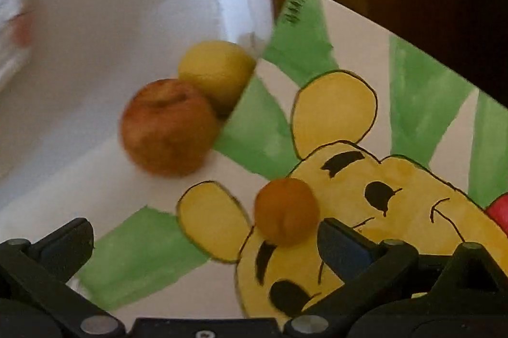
I need the actual distance from the bear drawing at (417, 188) to the yellow fruit at (218, 71), not the on-screen one. Reply in plain English.
Answer:
Roughly 15.7 cm.
I need the actual distance from the small orange fruit at (285, 212) to the reddish apple at (170, 127), not the on-screen one. Reply in plain English.
Answer:
Roughly 8.9 cm.
What's the z-distance of the small orange fruit at (285, 212) from the camera? Reply in plain English.
Answer:
Approximately 18.9 cm.
Does the small orange fruit at (285, 212) measure less than 1.6 cm from side to side? Write 1 for yes and 0 for no.
Answer:
0
When you look at this picture and think about how far things are from the camera, which would you say is nearer, the bear drawing at (417, 188) or the yellow fruit at (218, 71)? Reply in plain English.
Answer:
It looks like the bear drawing is nearer.
